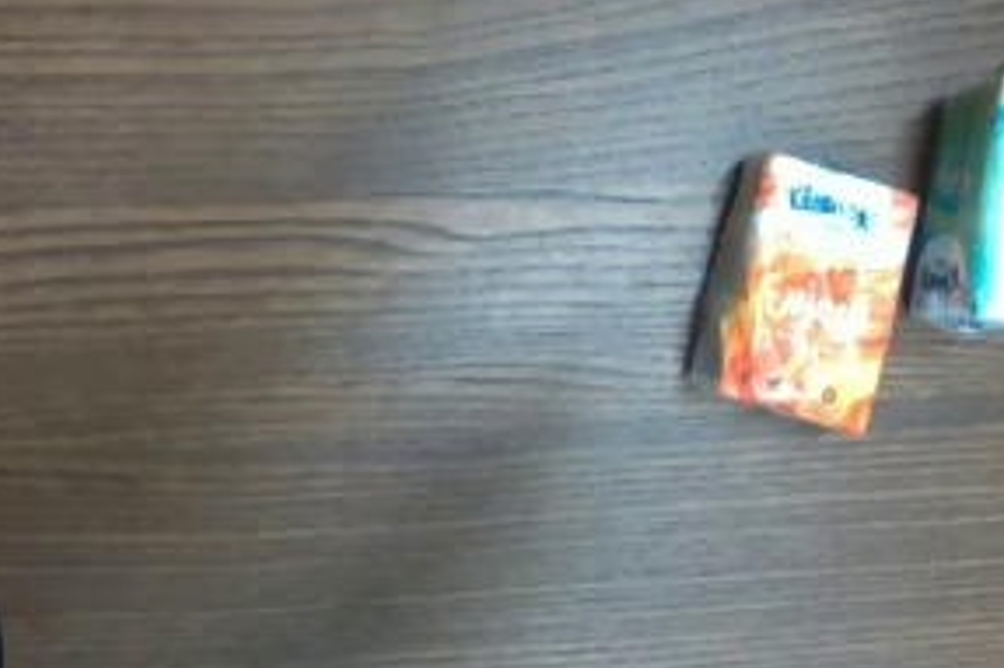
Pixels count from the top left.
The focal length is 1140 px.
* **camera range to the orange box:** 33.7 centimetres
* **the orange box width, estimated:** 5.5 centimetres
